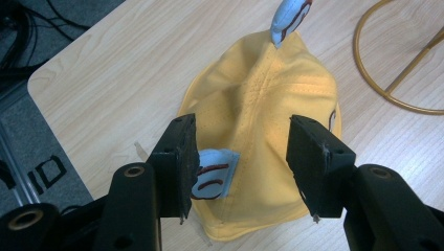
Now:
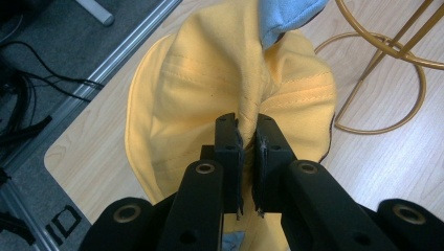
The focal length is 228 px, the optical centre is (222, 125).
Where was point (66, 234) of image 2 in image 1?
[48, 185]
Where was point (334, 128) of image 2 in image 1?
[382, 99]
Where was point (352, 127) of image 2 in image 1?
[406, 101]
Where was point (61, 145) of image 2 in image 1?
[50, 70]
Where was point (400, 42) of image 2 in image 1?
out of view
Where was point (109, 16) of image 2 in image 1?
out of view
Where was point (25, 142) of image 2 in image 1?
[19, 83]
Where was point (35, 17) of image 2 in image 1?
out of view
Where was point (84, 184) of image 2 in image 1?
[70, 117]
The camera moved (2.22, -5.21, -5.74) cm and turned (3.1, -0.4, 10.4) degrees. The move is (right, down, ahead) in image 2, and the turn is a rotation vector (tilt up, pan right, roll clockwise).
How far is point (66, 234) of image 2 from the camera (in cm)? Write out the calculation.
Match in image 1: (48, 185)
Lens distortion: small
With the camera's turn undone = (48, 185) rotated by (-3.1, 0.4, -10.4) degrees = (62, 229)
Shift in y = 229 - 234 = -5 px, too small to triangulate
Depth: about 98.4 cm
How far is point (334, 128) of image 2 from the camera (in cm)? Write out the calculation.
Match in image 1: (382, 99)
Lens distortion: small
With the camera's turn undone = (382, 99) rotated by (-3.1, 0.4, -10.4) degrees = (377, 83)
Shift in y = 83 - 128 = -45 px
Pixels from centre = 83 - 125 = -42 px
Depth = (focal length * move down - pixels from centre * move ahead) / shift = (228 * (-5.21) - (-42) * (-5.74)) / (-45) = (-1187.88 - 241.08) / (-45) = -1428.96 / (-45) = 31.8 cm
